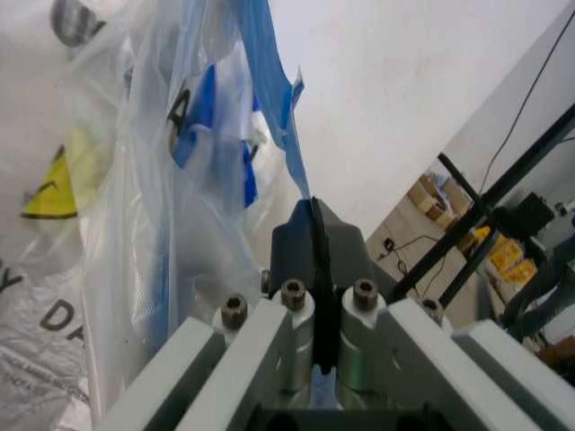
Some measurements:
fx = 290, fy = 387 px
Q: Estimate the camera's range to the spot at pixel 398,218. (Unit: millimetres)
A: about 2327 millimetres
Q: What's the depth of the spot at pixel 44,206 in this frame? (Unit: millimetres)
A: about 291 millimetres
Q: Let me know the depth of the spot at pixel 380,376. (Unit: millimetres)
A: about 82 millimetres
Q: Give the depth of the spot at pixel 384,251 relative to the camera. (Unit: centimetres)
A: about 178.7 centimetres
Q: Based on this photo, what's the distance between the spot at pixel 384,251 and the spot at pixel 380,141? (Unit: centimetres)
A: about 136.9 centimetres
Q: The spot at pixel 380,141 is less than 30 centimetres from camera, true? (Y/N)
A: N
